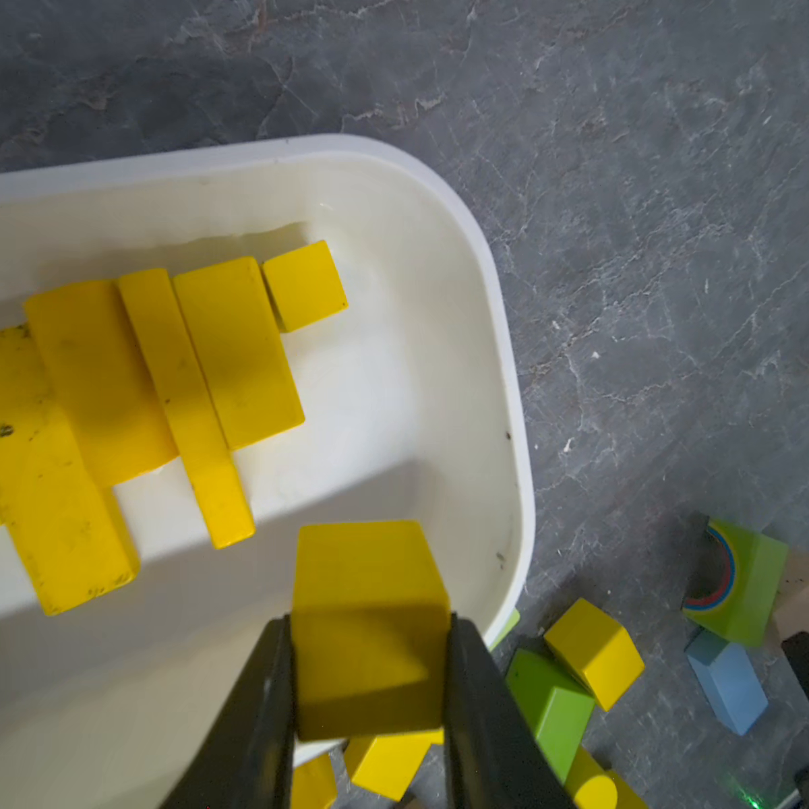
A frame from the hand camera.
Say whether the white tub @ (x=483, y=280) is left of the gripper.
No.
How much up-down offset separates the yellow cube @ (x=367, y=573) from the TCP's approach line in the tool frame?
1.4 centimeters up.
What's the depth to the yellow cube @ (x=367, y=573)?
9.4 centimeters.
how far do I still have to push forward to be even with the white tub @ (x=483, y=280)
7.9 centimeters.
